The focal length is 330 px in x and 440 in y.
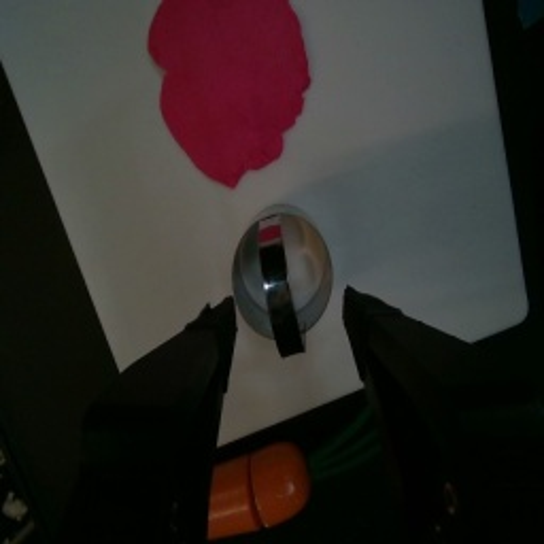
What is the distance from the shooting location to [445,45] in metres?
0.20

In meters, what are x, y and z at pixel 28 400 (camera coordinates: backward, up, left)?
(-0.240, -0.070, 0.177)

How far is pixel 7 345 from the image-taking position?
0.23 m

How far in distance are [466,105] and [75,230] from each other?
258mm

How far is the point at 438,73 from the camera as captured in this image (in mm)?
201

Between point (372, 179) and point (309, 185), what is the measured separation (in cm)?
4.1

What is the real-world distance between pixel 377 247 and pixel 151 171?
0.15 metres

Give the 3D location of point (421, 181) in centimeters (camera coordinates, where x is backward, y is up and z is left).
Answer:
(-21.3, 4.4, -9.6)

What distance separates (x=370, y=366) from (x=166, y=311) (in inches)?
6.05

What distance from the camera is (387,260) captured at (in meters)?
0.22

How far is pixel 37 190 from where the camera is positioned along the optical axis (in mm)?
215

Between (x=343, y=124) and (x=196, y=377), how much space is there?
0.534 feet

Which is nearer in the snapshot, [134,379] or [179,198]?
[134,379]

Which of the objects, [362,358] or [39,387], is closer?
[362,358]

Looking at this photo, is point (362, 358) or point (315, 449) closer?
point (362, 358)

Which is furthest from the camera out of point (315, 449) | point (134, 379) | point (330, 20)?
point (315, 449)

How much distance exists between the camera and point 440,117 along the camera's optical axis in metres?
0.21

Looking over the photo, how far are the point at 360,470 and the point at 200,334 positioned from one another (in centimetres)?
19.9

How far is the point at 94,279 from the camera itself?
225 millimetres

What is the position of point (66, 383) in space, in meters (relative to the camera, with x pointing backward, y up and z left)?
(-0.238, -0.060, 0.148)

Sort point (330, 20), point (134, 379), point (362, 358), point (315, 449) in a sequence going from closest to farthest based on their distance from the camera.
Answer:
point (134, 379)
point (362, 358)
point (330, 20)
point (315, 449)

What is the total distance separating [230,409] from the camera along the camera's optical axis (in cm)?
24.1

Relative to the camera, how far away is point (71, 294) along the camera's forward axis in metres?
0.23
